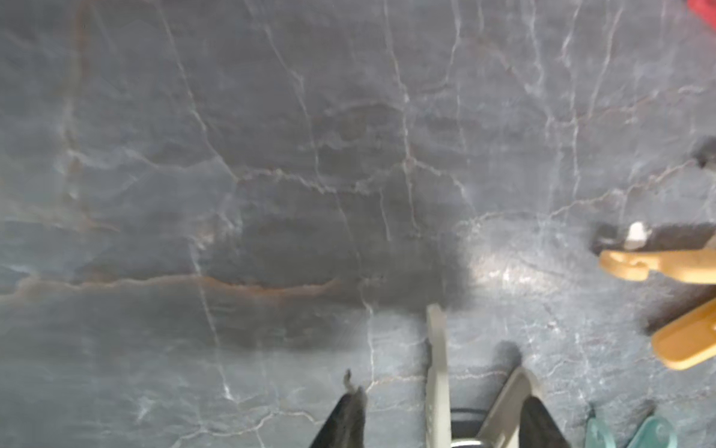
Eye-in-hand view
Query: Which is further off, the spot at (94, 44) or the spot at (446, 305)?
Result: The spot at (446, 305) is the more distant one.
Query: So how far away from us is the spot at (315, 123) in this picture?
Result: Depth: 9.2 cm.
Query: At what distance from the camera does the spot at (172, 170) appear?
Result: It's roughly 9.6 cm from the lens.
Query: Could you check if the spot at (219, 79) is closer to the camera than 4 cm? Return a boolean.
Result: False
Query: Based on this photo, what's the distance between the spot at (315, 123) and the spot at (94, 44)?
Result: Roughly 4.3 cm.
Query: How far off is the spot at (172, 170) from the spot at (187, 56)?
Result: My estimate is 2.3 cm.
